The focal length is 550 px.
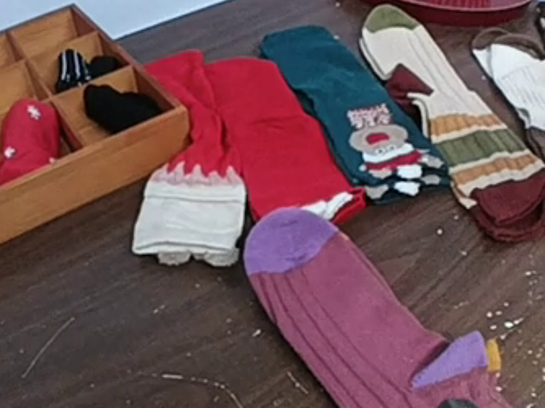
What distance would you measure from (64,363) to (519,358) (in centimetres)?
29.6

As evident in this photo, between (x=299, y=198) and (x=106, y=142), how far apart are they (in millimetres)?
152

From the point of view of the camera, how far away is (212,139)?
44.3 cm

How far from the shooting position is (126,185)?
438mm

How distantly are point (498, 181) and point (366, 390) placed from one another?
0.704 feet

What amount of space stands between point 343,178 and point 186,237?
0.13 m

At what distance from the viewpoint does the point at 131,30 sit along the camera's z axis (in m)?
0.65

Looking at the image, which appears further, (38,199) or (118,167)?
(118,167)

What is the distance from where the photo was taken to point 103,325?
1.144 feet

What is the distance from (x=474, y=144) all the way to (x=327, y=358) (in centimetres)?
23.9

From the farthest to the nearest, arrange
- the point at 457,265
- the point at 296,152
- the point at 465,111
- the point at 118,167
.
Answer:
the point at 465,111, the point at 296,152, the point at 118,167, the point at 457,265

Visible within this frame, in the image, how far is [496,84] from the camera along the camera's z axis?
0.52m

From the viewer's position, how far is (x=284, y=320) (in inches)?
13.41

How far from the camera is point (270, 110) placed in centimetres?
48.5

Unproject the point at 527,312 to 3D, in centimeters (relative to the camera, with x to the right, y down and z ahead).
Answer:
(17.9, 7.7, 35.4)

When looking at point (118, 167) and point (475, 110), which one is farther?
point (475, 110)

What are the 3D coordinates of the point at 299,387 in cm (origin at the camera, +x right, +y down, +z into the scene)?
(1.8, 11.1, 32.2)

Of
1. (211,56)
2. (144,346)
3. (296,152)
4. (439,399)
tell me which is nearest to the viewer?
(439,399)

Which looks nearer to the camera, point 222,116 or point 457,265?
point 457,265

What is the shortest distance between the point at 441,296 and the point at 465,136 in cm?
16.3

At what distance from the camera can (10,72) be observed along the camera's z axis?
489mm

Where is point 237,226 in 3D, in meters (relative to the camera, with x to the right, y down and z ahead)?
(-0.025, 0.016, 0.395)

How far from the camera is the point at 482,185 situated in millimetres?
423
